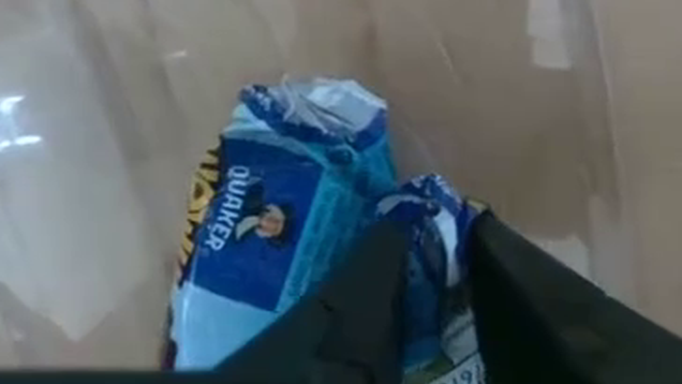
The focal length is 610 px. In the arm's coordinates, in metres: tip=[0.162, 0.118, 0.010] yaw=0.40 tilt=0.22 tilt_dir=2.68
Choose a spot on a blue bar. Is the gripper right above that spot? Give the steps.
Blue bar: pixel (259, 242)
Where the gripper would land: (445, 238)
Gap right in the picture ≈ -0.029 m
Gap up in the picture ≈ 0.003 m
Picture right, in the arm's axes = (cos(yaw), sin(yaw)) = (cos(0.40), sin(0.40)) = (0.921, 0.389)
Picture up, in the arm's axes = (-sin(yaw), cos(yaw)) = (-0.389, 0.921)
Move = gap right * picture right + gap up * picture up = -0.029 * (0.921, 0.389) + 0.003 * (-0.389, 0.921) = (-0.028, -0.009) m
New position = tip + move = (0.162, 0.118) + (-0.028, -0.009) = (0.134, 0.109) m
Length of the move = sqrt((-0.028)^2 + (-0.009)^2) = 0.029 m
Lined up (within 0.02 m)? 0.029 >= 0.02, so no
